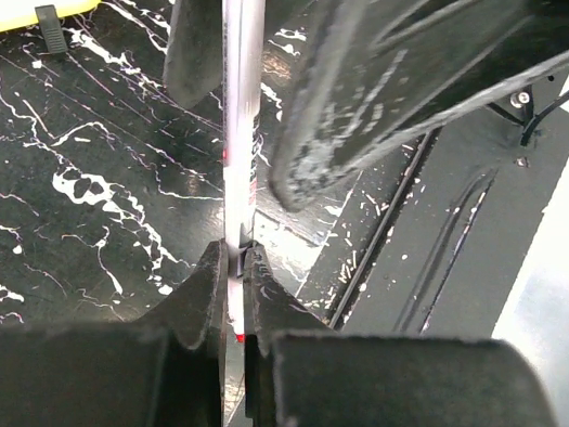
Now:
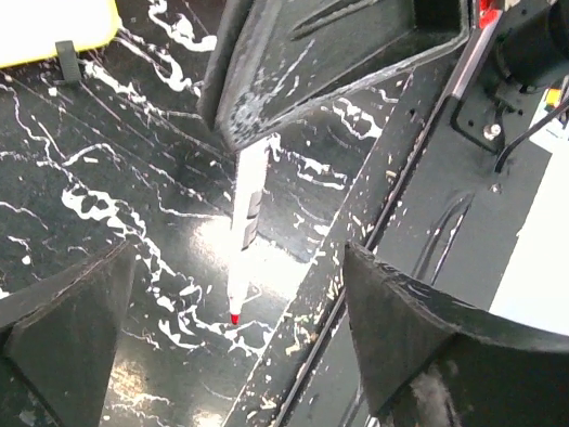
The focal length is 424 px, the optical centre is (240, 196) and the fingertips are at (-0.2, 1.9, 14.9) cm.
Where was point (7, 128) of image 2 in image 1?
out of view
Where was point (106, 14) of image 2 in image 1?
out of view
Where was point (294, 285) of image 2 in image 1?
[304, 270]
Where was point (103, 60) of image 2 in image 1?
[91, 27]
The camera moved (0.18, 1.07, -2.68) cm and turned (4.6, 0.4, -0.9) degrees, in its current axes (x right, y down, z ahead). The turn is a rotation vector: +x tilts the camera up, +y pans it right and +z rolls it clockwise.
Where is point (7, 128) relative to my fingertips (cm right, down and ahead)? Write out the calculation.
Match in image 1: out of view, so can't triangulate
Depth ≈ 33.3 cm
Right of the camera ≈ -18.5 cm
Down from the camera ≈ -5.4 cm
From the fingertips = (right, down, depth) - fingertips = (-18.5, -5.4, 33.3) - (-0.2, 1.9, 14.9) = (-18.3, -7.3, 18.4) cm
Would closing now pinch that exact spot? no
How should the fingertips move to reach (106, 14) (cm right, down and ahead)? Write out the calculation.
Match in image 1: out of view, so can't triangulate
Depth ≈ 31.7 cm
Right of the camera ≈ -10.1 cm
Down from the camera ≈ -13.8 cm
From the fingertips = (right, down, depth) - fingertips = (-10.1, -13.8, 31.7) - (-0.2, 1.9, 14.9) = (-9.9, -15.7, 16.8) cm
Would closing now pinch that exact spot? no
